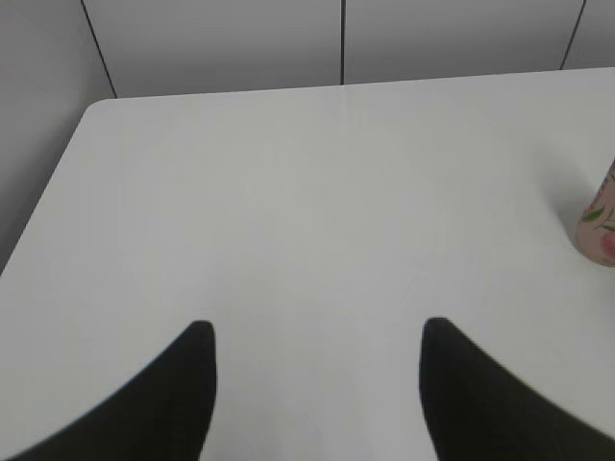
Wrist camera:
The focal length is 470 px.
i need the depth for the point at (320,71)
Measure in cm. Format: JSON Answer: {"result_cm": 84.0}
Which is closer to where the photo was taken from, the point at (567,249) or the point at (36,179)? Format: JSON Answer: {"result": "point at (567,249)"}
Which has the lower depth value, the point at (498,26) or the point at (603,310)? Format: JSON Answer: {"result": "point at (603,310)"}
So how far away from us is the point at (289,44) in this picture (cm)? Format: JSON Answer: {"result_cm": 80.5}
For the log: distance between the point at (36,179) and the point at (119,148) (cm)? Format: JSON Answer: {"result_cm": 11.4}
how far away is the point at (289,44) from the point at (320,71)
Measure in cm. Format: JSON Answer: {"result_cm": 7.3}
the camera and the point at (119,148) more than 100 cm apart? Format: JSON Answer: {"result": false}
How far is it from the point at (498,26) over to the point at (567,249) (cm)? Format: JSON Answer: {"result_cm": 47.1}
